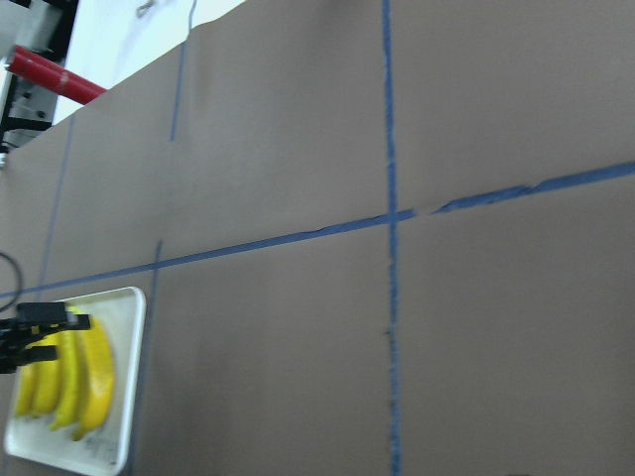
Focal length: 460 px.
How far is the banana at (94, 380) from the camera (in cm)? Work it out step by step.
Real span ≈ 17.1 cm
Endpoints: (92, 429), (97, 319)
Span in pixels = √((97 − 92)² + (429 − 319)²) = 110 px
Depth = focal length × real span / span in pixels = 460 × 17.1 / 110 = 71.5 cm
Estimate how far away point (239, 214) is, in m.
0.603
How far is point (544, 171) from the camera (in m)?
0.379
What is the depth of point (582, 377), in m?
0.329
